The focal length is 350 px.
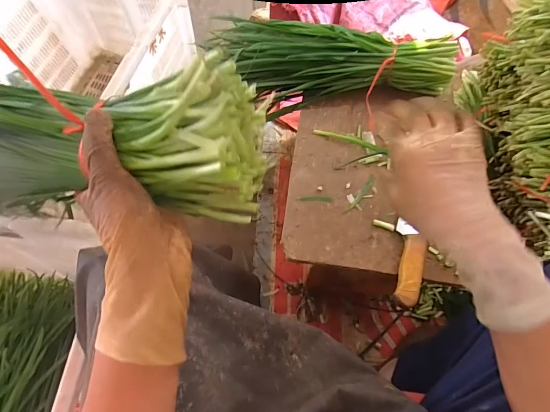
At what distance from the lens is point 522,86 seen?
0.671 metres

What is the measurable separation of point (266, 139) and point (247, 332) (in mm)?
727

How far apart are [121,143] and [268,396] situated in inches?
13.00

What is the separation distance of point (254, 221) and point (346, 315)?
1.099ft

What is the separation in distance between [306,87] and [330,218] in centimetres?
26.9

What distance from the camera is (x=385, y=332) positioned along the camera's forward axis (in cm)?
83.2

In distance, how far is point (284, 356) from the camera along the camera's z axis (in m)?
0.443

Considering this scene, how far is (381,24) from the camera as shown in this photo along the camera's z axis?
1.024 metres

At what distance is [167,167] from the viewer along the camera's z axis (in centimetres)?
25.7

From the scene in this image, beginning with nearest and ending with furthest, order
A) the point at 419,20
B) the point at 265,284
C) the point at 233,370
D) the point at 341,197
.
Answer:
the point at 233,370
the point at 341,197
the point at 265,284
the point at 419,20

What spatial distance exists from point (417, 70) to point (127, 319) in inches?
24.50

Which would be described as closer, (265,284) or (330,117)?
(330,117)

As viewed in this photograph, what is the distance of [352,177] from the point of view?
62.2 centimetres

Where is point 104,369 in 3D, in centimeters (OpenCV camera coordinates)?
(-11.7, 11.2, 24.2)

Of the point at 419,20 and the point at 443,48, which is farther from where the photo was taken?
the point at 419,20

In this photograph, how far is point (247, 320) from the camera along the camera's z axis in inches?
16.76

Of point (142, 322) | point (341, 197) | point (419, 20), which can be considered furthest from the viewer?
point (419, 20)

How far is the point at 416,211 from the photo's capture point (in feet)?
0.978

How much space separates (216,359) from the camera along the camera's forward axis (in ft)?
1.307

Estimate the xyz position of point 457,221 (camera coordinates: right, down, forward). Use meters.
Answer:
(0.143, 0.012, 0.275)

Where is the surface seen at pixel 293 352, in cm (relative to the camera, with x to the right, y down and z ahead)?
(2.3, 18.7, 44.8)

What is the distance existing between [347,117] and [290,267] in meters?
0.400

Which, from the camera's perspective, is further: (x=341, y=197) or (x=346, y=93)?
(x=346, y=93)
